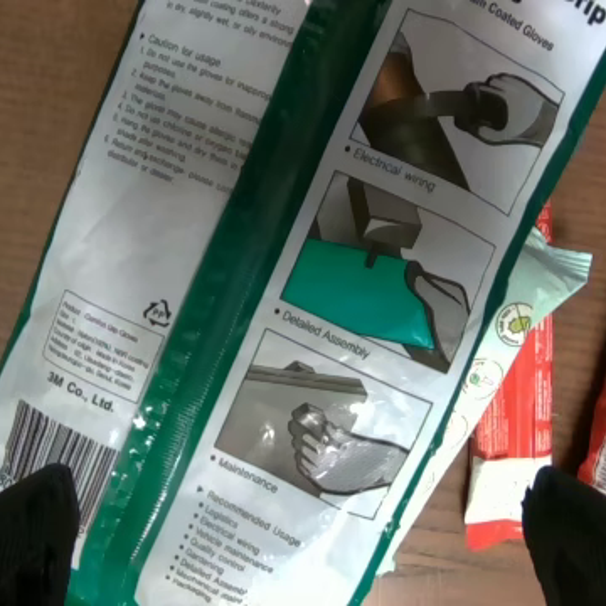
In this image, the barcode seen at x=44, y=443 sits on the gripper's left.
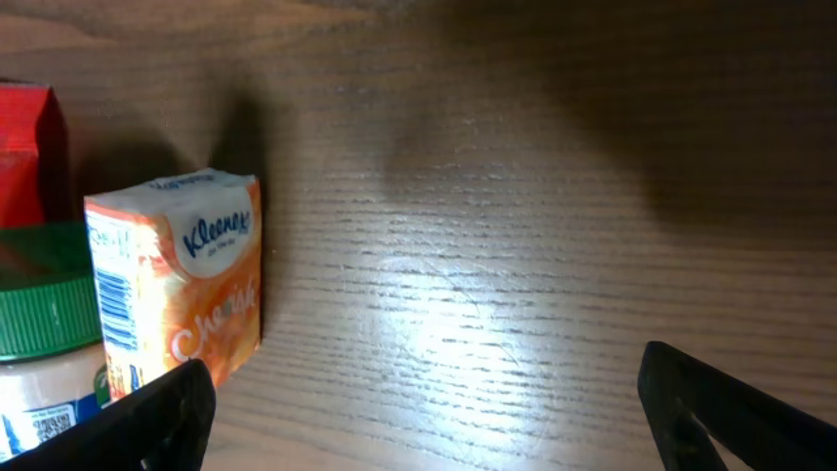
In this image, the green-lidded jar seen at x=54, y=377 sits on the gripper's left.
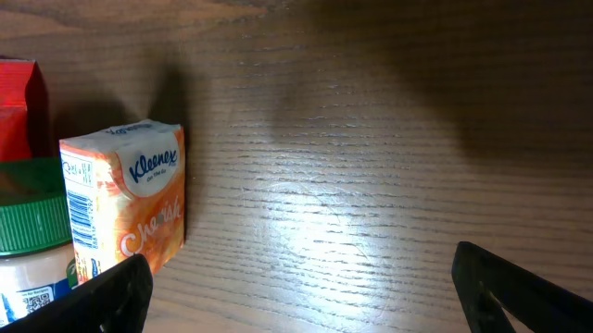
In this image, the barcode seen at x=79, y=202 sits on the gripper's left.
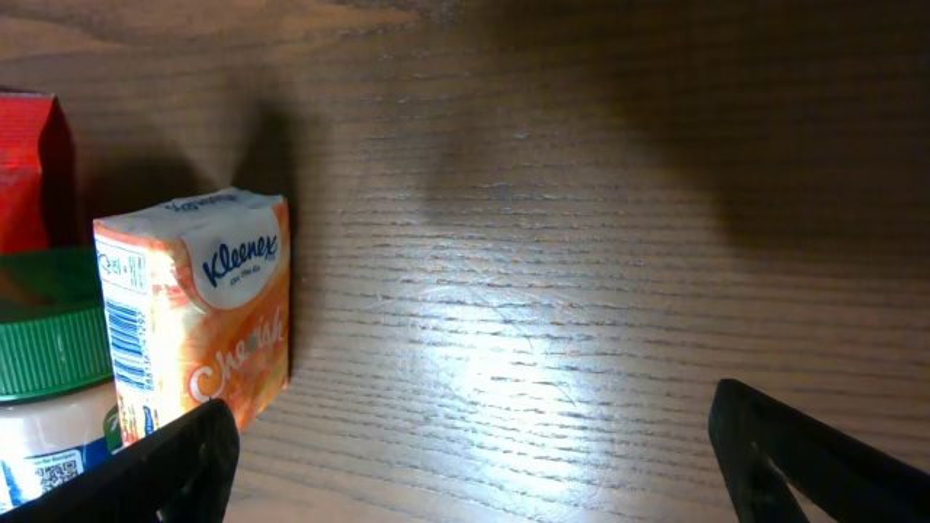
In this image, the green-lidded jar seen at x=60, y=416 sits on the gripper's left.
